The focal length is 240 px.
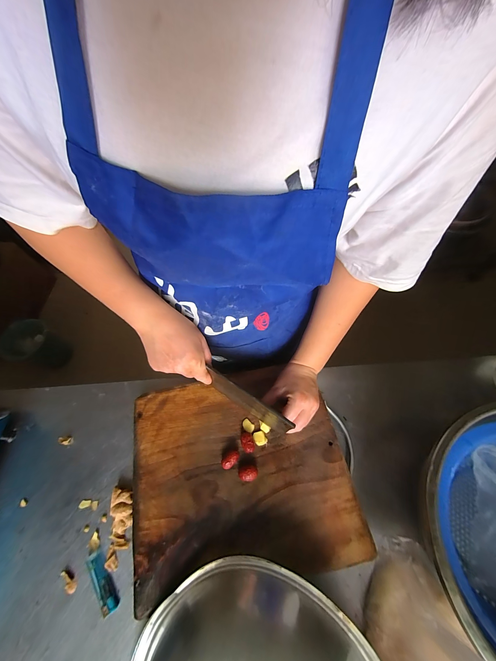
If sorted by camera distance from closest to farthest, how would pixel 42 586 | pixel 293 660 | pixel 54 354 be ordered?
pixel 293 660 → pixel 42 586 → pixel 54 354

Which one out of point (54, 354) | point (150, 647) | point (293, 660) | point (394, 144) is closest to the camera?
point (394, 144)

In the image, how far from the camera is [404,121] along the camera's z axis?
153 mm

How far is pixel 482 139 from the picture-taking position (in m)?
0.175

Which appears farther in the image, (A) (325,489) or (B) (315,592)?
(A) (325,489)

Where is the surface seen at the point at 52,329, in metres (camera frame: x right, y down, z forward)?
(-1.226, -0.007, 1.502)

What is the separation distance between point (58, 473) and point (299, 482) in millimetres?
431

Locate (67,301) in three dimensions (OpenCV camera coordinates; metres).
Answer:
(-1.235, -0.200, 1.638)

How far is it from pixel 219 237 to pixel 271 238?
4.2 centimetres

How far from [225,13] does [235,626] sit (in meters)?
0.561

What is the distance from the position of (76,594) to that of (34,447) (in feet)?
0.822

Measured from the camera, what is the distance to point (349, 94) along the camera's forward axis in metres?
0.138

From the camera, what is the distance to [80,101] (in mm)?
150

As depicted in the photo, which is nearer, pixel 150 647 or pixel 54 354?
pixel 150 647

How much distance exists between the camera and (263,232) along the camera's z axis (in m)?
0.187

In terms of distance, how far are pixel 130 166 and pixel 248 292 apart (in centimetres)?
17.4

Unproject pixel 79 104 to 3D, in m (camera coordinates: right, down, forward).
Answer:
(-0.106, -0.142, 0.151)

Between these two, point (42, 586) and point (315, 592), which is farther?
point (42, 586)

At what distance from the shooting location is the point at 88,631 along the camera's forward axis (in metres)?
0.344

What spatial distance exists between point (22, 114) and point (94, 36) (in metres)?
0.081

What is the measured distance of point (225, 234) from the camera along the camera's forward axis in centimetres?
18.7

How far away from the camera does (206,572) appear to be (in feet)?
1.091

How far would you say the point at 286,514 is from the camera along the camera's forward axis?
1.234ft
